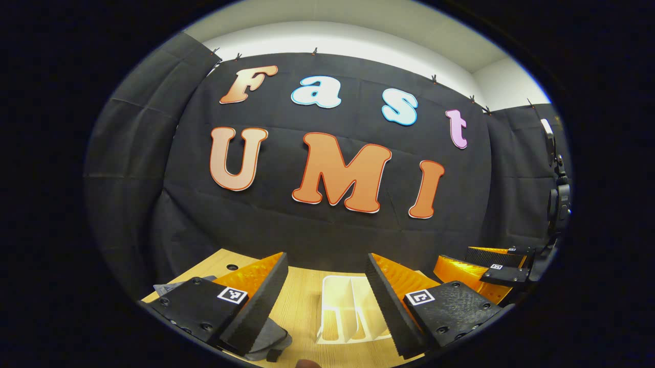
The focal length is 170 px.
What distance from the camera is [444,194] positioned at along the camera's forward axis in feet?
2.355

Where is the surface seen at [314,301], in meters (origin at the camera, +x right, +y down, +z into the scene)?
(-0.049, 0.499, 0.489)

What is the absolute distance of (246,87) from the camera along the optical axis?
649mm

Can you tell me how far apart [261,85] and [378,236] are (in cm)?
106.0

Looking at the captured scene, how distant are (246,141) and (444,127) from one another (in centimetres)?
105.7

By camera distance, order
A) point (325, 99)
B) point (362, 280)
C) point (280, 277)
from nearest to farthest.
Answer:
point (280, 277) → point (362, 280) → point (325, 99)

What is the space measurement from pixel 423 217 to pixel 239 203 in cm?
90.9

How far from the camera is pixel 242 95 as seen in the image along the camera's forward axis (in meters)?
0.651

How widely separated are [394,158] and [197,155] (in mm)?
1005

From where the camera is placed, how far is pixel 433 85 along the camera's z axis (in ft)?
2.239

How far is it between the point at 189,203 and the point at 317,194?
29.38 inches

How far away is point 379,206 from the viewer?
2.322 feet

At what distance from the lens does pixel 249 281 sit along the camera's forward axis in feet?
0.263

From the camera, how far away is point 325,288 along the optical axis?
0.439 m

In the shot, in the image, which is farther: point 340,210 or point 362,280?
point 340,210

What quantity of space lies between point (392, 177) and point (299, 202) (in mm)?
432

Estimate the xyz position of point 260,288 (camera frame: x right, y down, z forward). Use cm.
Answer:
(-3.9, 6.8, 7.4)

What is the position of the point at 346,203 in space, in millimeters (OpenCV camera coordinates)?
(82, 77, 698)

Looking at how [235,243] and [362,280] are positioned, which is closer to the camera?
[362,280]

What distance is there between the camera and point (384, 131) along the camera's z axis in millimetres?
682

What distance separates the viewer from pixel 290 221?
0.709 m

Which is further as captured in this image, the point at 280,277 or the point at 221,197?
the point at 221,197

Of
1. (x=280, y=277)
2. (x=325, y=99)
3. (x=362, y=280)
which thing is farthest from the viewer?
(x=325, y=99)
